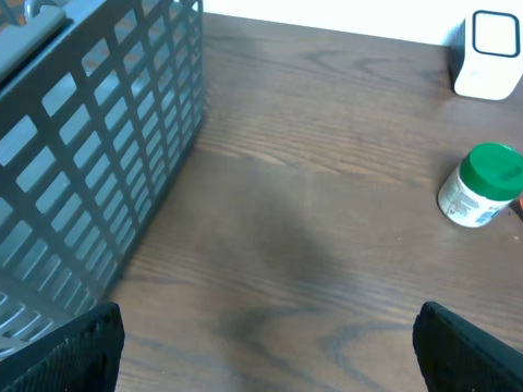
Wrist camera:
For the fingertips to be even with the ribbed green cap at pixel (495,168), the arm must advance 27.7 cm.
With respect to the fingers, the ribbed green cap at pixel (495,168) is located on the right.
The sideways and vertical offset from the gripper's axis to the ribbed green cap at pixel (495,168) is 24.2 cm to the right and 6.5 cm down.
